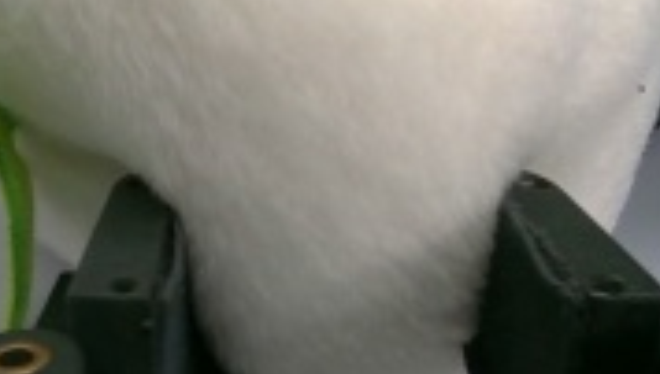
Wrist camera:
<question>What's the distance to point (339, 275) from the camera position, in millimetres?</question>
<answer>It's roughly 86 mm from the lens.</answer>
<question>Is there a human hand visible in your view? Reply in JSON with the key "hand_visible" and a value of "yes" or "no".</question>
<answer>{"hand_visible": "no"}</answer>
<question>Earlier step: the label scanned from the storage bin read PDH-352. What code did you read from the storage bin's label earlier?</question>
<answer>The storage bin's label read PDH-352.</answer>
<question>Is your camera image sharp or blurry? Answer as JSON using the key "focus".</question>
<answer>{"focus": "blurry"}</answer>
<question>Estimate how far from the lens the white fur located at (253, 20) is. (in millimetres)</question>
<answer>76 mm or so.</answer>
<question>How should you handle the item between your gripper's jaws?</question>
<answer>Hold it with a gentle, steady grip, since it looks soft and squeezing hard isn't needed.</answer>
<question>Which object has the greater depth, point (5, 268) or point (383, 298)?</question>
<answer>Probably point (5, 268).</answer>
<question>Checking: how far is point (302, 157) from the white fur located at (253, 20), in millimetres?</question>
<answer>About 14 mm.</answer>
